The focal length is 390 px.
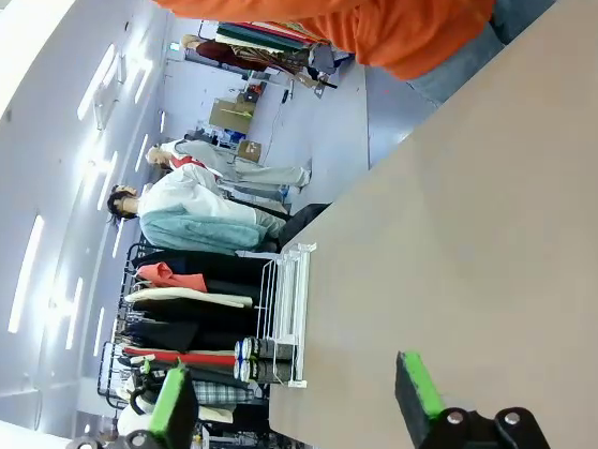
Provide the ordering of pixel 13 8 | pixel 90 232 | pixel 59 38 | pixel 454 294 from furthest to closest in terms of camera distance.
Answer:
pixel 90 232 > pixel 59 38 > pixel 13 8 > pixel 454 294

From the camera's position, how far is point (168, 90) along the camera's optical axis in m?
5.498

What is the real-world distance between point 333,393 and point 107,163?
4.557 meters

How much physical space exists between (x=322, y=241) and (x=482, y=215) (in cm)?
58.6

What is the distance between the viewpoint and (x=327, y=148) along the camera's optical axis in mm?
3176

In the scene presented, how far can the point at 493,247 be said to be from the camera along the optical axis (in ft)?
1.500

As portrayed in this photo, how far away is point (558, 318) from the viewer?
0.336 metres

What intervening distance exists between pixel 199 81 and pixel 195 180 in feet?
12.984

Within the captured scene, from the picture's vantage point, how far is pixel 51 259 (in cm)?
334.8

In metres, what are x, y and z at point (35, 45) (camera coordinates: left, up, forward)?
(2.172, 1.491, 2.437)

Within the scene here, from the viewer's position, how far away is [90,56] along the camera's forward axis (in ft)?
11.396

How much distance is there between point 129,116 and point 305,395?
16.853 feet

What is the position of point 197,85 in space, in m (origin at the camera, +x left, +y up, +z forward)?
(1.536, 2.117, 5.506)

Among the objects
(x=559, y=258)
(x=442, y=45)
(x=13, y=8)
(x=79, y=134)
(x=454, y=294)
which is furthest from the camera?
(x=79, y=134)

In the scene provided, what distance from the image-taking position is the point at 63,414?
3.481 meters

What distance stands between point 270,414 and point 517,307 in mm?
951

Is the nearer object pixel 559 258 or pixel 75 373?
pixel 559 258

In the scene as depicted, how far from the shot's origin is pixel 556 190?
372 millimetres

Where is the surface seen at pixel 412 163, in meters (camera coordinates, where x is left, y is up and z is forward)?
(-0.208, 0.114, 0.691)

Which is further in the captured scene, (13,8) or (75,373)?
(75,373)

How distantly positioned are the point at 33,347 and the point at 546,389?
4001 mm

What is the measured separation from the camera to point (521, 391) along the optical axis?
0.355 m

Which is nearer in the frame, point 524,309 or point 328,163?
point 524,309
